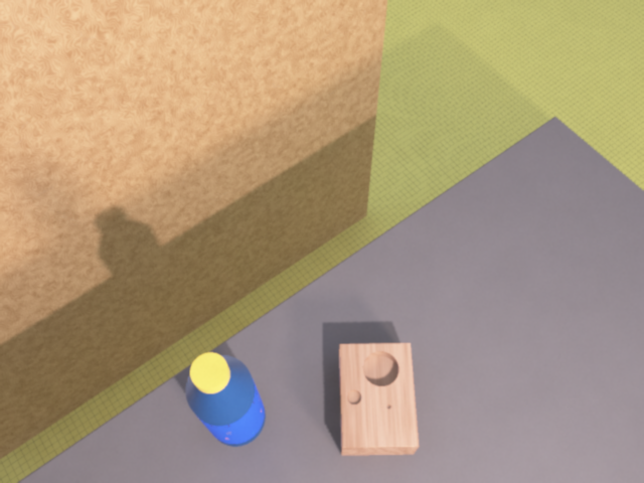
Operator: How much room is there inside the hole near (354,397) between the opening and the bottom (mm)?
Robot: About 4 mm
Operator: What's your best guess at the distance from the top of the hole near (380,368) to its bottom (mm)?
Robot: About 14 mm
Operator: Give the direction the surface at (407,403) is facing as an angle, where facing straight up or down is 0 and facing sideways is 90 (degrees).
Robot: About 0 deg
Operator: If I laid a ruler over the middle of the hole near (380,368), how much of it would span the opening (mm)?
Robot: About 36 mm
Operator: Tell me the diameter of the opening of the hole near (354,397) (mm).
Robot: About 14 mm
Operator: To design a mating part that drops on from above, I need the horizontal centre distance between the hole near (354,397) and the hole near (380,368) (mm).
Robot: About 40 mm
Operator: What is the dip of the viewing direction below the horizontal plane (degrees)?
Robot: About 62 deg
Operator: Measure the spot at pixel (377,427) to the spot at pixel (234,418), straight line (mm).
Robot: About 144 mm
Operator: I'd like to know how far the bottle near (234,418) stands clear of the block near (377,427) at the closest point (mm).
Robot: About 78 mm
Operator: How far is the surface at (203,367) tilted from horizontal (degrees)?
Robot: About 0 deg
